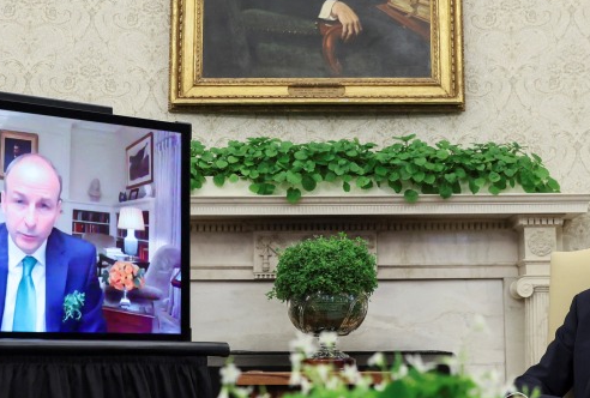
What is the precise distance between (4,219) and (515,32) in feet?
9.19

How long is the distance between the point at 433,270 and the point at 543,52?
1197 millimetres

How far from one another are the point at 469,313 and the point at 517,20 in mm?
1430

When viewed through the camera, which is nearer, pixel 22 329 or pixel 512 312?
pixel 22 329

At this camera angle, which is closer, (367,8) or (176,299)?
(176,299)

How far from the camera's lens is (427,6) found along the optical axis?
5.40 metres

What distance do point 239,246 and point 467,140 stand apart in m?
1.19

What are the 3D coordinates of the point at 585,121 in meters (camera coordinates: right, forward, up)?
(1.37, 5.31, 0.36)

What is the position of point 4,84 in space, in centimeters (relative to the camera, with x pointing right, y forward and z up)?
(-135, 530, 53)

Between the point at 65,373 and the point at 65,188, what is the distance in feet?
2.12

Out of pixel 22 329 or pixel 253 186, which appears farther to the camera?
pixel 253 186

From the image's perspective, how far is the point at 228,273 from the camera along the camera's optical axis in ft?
16.8

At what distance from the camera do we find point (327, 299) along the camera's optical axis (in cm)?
451

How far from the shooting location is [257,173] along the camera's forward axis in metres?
5.00

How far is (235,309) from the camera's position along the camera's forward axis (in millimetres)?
5112

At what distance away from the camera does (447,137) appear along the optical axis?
535 centimetres

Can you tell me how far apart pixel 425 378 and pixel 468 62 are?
4009 mm

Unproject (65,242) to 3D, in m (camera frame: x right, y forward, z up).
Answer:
(-0.75, 3.73, -0.14)

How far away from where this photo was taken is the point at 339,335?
473 centimetres

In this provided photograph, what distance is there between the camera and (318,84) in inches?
210

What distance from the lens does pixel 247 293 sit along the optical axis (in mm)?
5128
